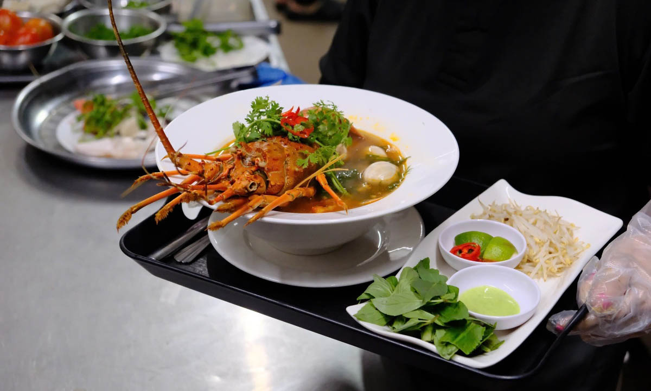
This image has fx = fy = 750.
point-to-point distance the black serving tray at [334, 301]–the stainless steel tray at [107, 80]:
66.5 cm
length estimate for the small round white dish at [329, 264]:
18.0 cm
the stainless steel tray at [107, 80] real-world length:
35.5 cm
far object the stainless steel tray at [107, 80] vs the black serving tray at [334, 301]:
the stainless steel tray
